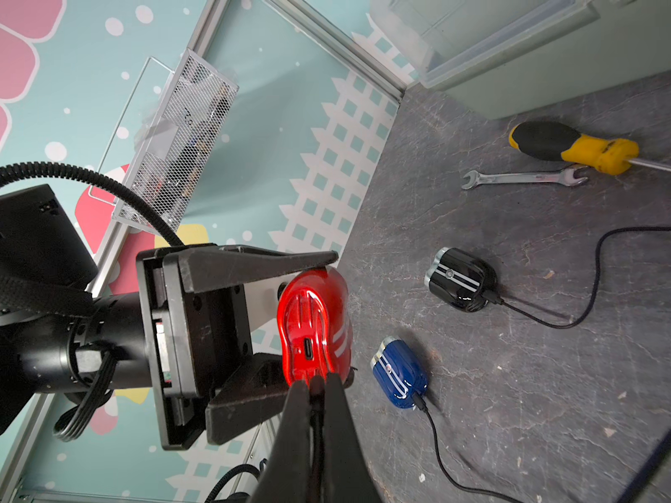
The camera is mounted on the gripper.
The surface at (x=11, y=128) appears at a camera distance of 0.43 m.
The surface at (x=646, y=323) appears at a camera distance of 0.21 m.
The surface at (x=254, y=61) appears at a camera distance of 0.57 m.
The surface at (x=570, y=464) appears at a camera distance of 0.22 m.
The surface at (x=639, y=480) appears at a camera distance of 0.19 m.
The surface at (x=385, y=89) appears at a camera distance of 0.69 m.
